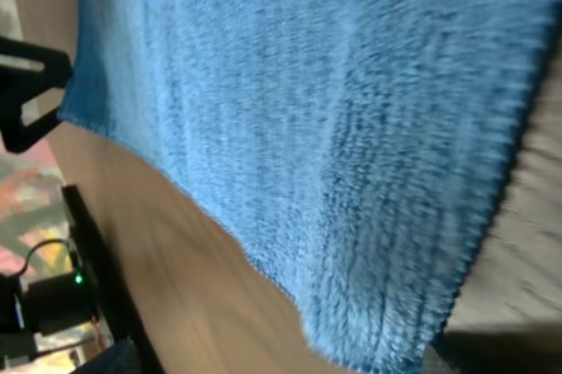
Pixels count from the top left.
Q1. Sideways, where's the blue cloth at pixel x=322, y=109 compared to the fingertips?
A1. 11 mm right to line up with the blue cloth at pixel x=322, y=109.

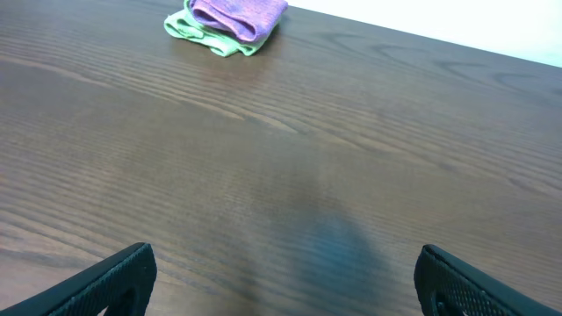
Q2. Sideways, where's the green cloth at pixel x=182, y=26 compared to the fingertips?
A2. 140 mm left to line up with the green cloth at pixel x=182, y=26.

